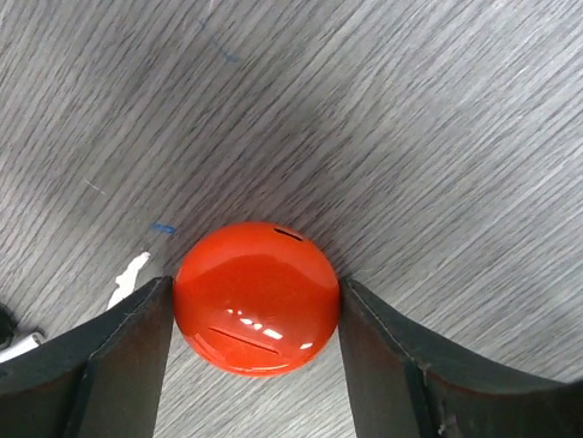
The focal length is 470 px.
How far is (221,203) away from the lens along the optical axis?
13.8 cm

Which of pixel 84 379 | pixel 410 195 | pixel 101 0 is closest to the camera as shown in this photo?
pixel 84 379

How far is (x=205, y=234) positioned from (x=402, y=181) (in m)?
0.059

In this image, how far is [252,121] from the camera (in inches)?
5.00

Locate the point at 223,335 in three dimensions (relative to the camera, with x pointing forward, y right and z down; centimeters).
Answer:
(12.7, -1.9, 3.2)

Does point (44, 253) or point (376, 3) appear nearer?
point (376, 3)

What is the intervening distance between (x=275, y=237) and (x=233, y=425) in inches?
3.59

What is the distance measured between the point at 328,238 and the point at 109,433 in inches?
3.20

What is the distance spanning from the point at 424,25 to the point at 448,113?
0.023 m

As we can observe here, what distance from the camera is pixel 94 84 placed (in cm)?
12.3

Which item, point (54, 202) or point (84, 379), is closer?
point (84, 379)

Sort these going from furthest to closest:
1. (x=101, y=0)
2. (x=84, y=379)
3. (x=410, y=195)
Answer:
(x=410, y=195) → (x=101, y=0) → (x=84, y=379)

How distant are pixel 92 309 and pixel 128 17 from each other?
0.093 meters

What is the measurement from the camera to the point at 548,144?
0.425 ft

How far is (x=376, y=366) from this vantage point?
0.097 meters

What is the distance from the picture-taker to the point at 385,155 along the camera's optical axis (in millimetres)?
131

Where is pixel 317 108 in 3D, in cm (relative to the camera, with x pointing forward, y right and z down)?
(12.6, 0.7, -2.9)

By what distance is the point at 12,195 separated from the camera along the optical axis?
0.448 feet

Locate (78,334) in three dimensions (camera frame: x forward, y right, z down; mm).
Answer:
(94, -44, 24)

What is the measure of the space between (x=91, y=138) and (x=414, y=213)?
9.4cm

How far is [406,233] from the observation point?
0.141 meters

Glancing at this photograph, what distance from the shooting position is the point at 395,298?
0.151 m

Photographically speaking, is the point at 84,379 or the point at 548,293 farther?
the point at 548,293
